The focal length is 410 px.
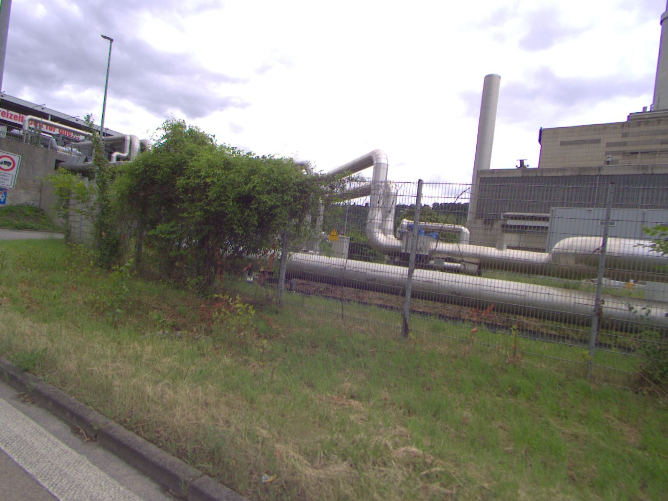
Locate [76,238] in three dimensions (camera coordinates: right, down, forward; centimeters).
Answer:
(-913, -41, 1463)

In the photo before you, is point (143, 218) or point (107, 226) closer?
point (143, 218)

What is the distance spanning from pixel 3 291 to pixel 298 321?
15.6 feet

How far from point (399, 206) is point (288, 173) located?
230 cm

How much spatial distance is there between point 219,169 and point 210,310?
2.63 metres

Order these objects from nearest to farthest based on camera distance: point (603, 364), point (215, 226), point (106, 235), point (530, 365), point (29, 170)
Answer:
point (530, 365), point (603, 364), point (215, 226), point (106, 235), point (29, 170)

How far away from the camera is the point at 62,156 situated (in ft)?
120

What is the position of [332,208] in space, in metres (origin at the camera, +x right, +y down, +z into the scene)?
(-0.01, -0.70, 7.21)

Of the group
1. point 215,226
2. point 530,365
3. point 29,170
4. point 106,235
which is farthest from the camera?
point 29,170

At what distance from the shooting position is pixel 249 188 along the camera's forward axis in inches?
301

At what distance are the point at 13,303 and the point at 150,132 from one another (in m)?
4.96

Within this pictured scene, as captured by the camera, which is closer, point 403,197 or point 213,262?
point 403,197

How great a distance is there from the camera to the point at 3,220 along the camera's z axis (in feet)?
100

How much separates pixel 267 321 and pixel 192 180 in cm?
334

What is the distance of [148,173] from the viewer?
947 cm

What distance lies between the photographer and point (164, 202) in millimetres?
9914

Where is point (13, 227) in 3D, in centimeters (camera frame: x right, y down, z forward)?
(-2327, -161, 2998)

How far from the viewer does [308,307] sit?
7827mm

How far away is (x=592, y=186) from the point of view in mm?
5316

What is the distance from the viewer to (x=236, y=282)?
8.85 metres

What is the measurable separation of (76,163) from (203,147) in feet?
107

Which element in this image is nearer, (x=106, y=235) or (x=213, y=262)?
(x=213, y=262)

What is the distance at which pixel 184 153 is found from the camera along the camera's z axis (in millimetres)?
9061
